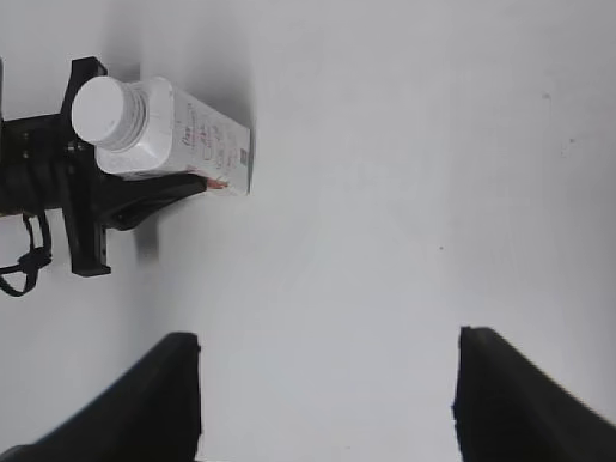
1. Locate the bottle and estimate the distance from the camera (meters).
(176, 134), 0.35 metres
